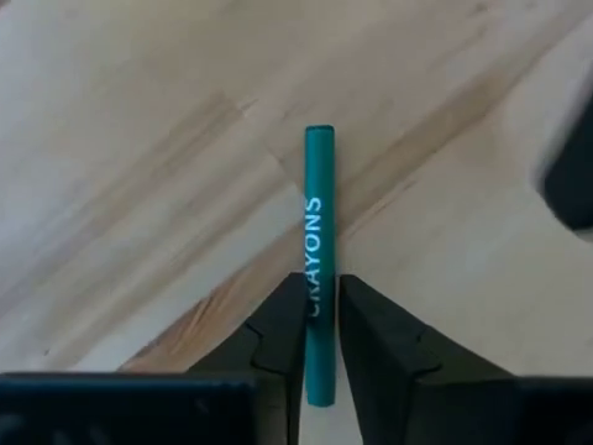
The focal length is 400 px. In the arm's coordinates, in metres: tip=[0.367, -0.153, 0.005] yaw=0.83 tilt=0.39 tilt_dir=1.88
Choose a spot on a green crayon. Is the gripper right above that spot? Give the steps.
Green crayon: pixel (318, 223)
Where the gripper would land: (325, 294)
Error right in the image ≈ -0.004 m
Error up in the image ≈ 0.019 m
Image right, in the arm's axes = (cos(yaw), sin(yaw)) = (cos(0.83), sin(0.83)) = (0.675, 0.738)
Image up, in the arm's axes = (-sin(yaw), cos(yaw)) = (-0.738, 0.675)
Move = error right · image right + error up · image up = -0.004 · (0.675, 0.738) + 0.019 · (-0.738, 0.675) = (-0.017, 0.010) m
Goal = tip + move = (0.367, -0.153) + (-0.017, 0.010) = (0.350, -0.143) m
Distance to move = √((-0.017)² + 0.010²) = 0.01972 m
Lined up (within 0.02 m)? 0.01972 < 0.02, so yes
